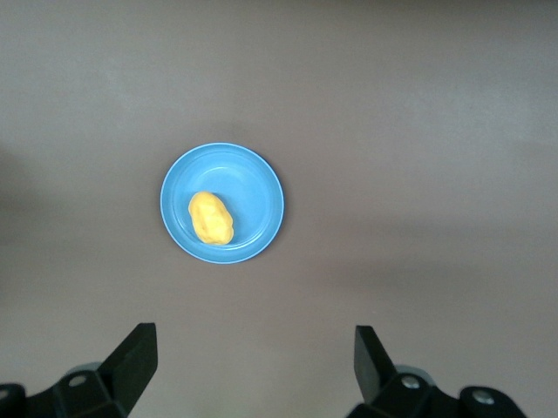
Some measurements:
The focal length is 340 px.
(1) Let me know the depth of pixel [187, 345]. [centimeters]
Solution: Pixel [187, 345] sits about 60 cm away.
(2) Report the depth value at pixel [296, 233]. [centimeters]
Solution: 57 cm from the camera.
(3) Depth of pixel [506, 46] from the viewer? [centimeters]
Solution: About 52 cm.
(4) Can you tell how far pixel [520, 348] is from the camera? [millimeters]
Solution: Estimated at 609 mm.
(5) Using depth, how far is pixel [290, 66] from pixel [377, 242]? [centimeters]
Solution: Somewhere around 32 cm.
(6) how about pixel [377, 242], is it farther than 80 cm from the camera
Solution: no
